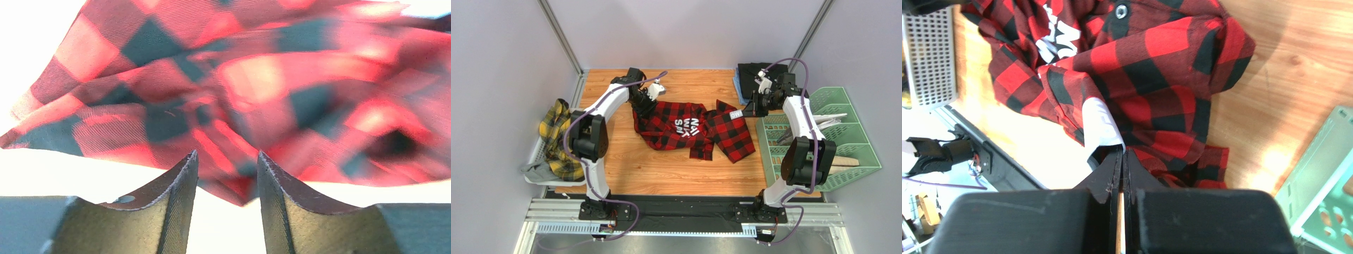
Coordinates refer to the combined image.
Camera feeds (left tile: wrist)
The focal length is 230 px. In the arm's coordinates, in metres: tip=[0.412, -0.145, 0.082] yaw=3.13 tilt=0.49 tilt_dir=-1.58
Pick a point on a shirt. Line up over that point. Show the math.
Shirt: pixel (264, 95)
Where the gripper would land: (228, 134)
Error right in the image ~ 0.029 m
Error up in the image ~ 0.030 m
Image right, in the arm's axes = (cos(yaw), sin(yaw)) = (cos(3.13), sin(3.13)) = (-1.000, 0.012)
Image up, in the arm's axes = (-sin(yaw), cos(yaw)) = (-0.012, -1.000)
Move = error right * image right + error up * image up = 0.029 * (-1.000, 0.012) + 0.030 * (-0.012, -1.000) = (-0.029, -0.030) m
Target = tip + move = (0.412, -0.145) + (-0.029, -0.030) = (0.383, -0.175) m
Length of the move = sqrt((-0.029)**2 + (-0.030)**2) = 0.042 m
Lined up to begin with (within 0.02 m)? 0.042 >= 0.02, so no
